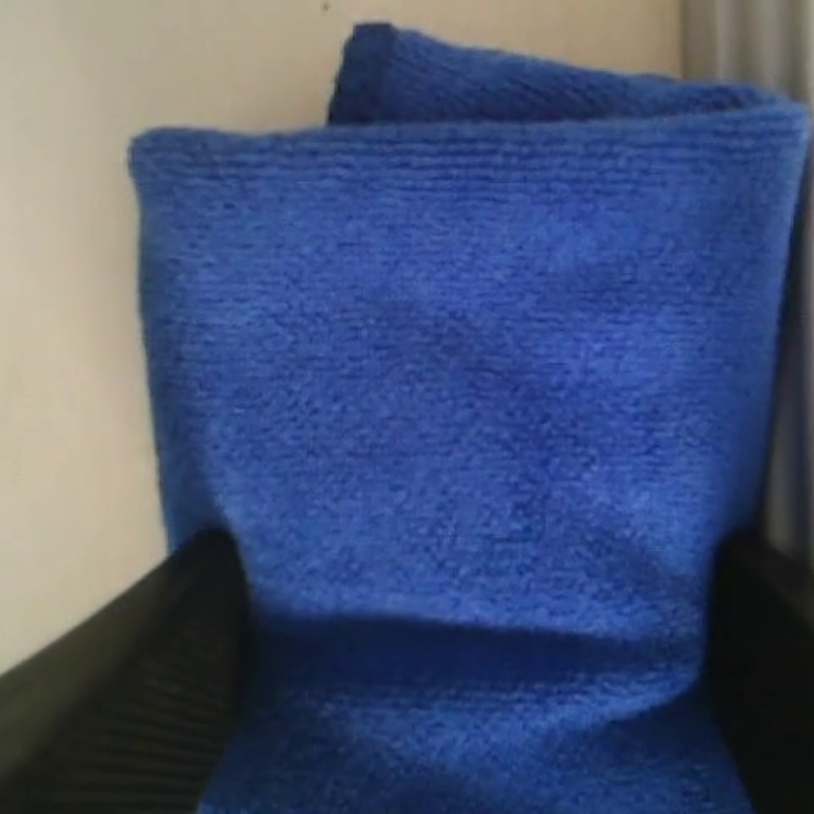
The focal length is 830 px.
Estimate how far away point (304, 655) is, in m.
0.109
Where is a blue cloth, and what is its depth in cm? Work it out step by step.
Location: (462, 321)
Edges: (155, 418), (769, 418)
Span in pixels = 769 − 155 = 614 px
Physical span ≈ 7.8 cm
Depth = focal length × physical span ÷ span in pixels = 830 × 7.8 ÷ 614 = 10.5 cm
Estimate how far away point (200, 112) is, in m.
0.136
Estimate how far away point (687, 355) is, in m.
0.101
